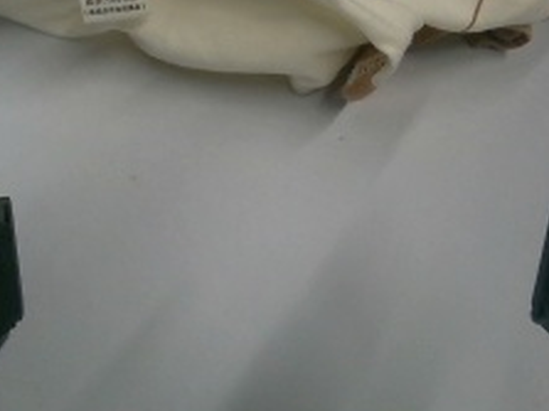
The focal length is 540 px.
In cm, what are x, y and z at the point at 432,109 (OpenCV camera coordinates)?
(6.0, -3.7, 21.1)

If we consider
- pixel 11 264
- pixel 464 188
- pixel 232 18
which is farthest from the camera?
pixel 464 188

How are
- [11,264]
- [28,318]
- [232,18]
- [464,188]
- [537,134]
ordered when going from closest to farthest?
[11,264], [28,318], [232,18], [464,188], [537,134]

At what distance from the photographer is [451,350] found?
0.156 meters

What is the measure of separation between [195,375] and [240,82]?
0.345 ft

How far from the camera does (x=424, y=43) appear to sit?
0.233 meters

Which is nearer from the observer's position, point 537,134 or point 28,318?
point 28,318

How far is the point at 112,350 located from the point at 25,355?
2.0 cm

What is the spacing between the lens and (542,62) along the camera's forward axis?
0.248 metres

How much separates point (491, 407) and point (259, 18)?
0.131 meters

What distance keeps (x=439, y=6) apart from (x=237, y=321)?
4.96 inches

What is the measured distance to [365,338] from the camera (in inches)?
5.94

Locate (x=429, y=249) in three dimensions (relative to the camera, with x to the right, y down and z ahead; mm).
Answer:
(48, 14, 174)

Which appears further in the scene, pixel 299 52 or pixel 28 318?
pixel 299 52

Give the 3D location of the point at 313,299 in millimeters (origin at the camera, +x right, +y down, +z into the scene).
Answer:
(11, 26, 153)

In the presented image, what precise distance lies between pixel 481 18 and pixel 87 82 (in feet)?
0.461

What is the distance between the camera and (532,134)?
21.8 centimetres

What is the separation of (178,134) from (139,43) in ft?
0.111

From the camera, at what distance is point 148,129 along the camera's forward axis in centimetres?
17.0

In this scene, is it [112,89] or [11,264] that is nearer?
[11,264]

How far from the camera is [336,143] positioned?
18.8cm

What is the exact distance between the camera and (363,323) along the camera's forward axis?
153 mm

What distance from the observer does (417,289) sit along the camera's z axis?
16.4 centimetres
